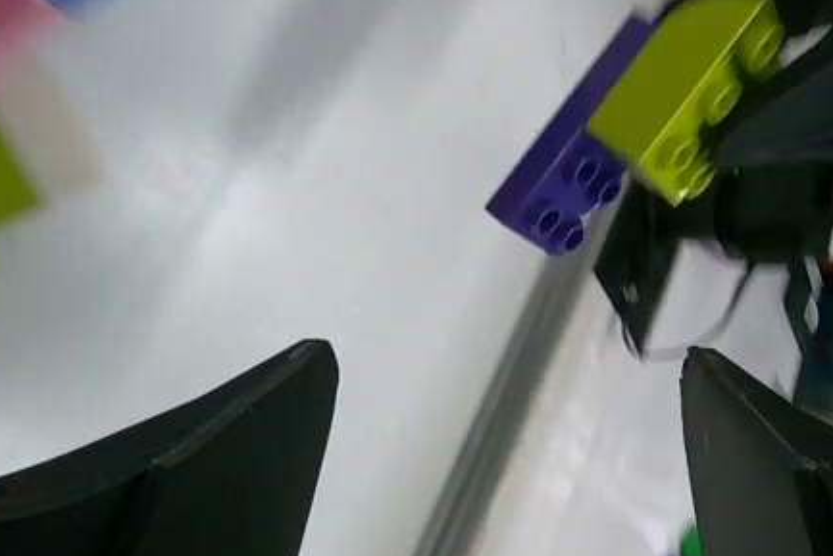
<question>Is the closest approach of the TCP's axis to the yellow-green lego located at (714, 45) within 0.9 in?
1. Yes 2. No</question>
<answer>2</answer>
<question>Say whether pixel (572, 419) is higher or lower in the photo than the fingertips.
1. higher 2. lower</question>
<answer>2</answer>
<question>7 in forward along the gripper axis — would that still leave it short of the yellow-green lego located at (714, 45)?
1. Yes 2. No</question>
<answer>2</answer>
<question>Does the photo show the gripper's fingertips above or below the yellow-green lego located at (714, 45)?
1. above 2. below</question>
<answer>2</answer>
